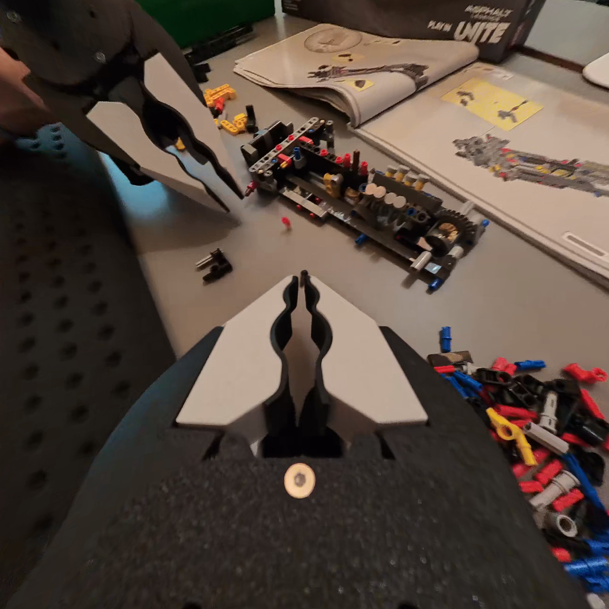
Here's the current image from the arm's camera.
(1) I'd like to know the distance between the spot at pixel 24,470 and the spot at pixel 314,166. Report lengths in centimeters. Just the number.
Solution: 27.5
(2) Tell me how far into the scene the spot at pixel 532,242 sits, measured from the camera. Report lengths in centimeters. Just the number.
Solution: 19.1
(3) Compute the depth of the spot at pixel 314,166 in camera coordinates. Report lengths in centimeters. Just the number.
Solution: 22.5
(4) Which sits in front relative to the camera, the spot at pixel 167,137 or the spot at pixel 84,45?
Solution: spot at pixel 84,45
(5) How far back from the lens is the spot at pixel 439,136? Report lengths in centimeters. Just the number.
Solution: 25.1
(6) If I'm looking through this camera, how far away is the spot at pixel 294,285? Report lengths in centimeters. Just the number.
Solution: 12.6
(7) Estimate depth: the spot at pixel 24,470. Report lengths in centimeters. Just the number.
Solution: 13.2
